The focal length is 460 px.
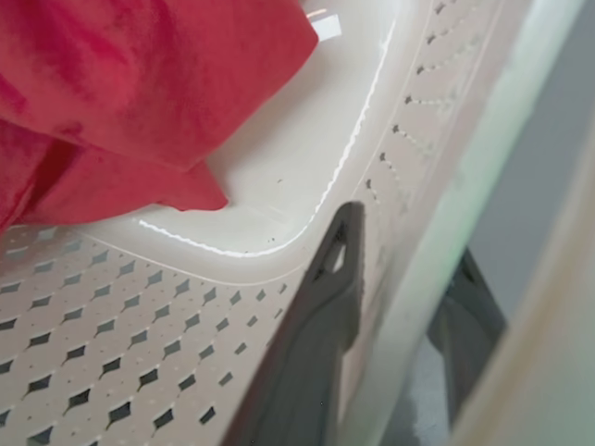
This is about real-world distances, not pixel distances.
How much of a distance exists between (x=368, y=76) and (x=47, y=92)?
13.7 centimetres

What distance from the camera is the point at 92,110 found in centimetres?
17.4

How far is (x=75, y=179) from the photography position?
0.21 m

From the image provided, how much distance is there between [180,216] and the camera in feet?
0.82

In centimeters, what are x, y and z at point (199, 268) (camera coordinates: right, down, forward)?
(-4.9, 2.3, 25.1)

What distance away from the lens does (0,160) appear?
0.634 feet

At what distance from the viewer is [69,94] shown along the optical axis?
17.2cm

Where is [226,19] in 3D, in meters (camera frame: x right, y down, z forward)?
(-0.028, -0.079, 0.181)

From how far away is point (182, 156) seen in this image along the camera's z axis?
20.3 cm

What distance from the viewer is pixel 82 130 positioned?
7.16 inches

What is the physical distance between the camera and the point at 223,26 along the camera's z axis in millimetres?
183

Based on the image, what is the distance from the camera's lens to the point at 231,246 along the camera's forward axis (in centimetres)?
25.6

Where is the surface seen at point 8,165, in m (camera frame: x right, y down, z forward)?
(-0.109, -0.023, 0.195)
